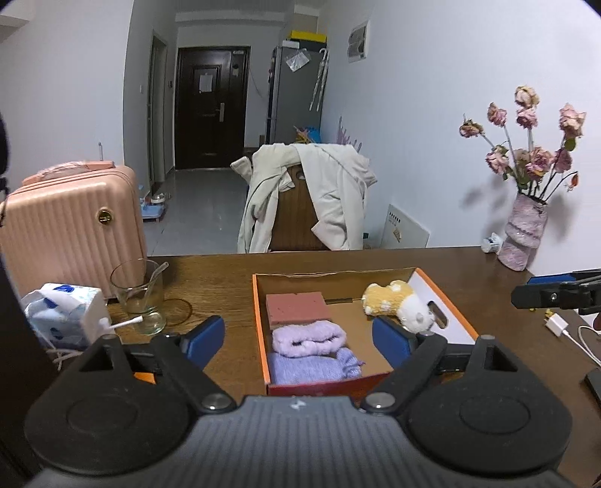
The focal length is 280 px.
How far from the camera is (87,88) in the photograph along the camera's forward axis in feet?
5.472

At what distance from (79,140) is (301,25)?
2.892m

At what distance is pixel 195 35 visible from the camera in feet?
10.678

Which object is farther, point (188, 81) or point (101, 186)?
point (188, 81)

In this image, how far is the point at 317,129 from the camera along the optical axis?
9.528 feet

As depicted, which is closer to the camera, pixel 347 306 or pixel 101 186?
pixel 101 186

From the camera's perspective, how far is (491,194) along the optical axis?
89.1cm

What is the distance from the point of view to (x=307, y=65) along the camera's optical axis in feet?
8.187

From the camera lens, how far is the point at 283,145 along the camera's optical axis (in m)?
1.113

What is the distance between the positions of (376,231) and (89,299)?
1.733 m

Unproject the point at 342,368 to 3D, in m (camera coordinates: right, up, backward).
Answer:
(0.057, -0.158, -0.351)

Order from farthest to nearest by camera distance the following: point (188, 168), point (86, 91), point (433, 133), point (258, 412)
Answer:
point (188, 168) → point (86, 91) → point (433, 133) → point (258, 412)

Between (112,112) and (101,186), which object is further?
(112,112)

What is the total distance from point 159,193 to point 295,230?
2762 millimetres

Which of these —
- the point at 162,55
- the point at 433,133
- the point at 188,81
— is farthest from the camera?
the point at 188,81

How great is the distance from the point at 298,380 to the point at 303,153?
973 millimetres

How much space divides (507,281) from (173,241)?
229.6cm

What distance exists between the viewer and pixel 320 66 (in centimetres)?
252.1

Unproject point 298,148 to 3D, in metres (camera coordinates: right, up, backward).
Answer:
(-0.005, 0.426, -1.121)

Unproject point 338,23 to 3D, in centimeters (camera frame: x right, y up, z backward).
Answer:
(39.1, 227.1, -211.2)

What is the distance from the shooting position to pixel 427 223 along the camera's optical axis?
1321mm

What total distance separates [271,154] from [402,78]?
1002 mm

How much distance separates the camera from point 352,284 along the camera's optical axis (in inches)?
20.59
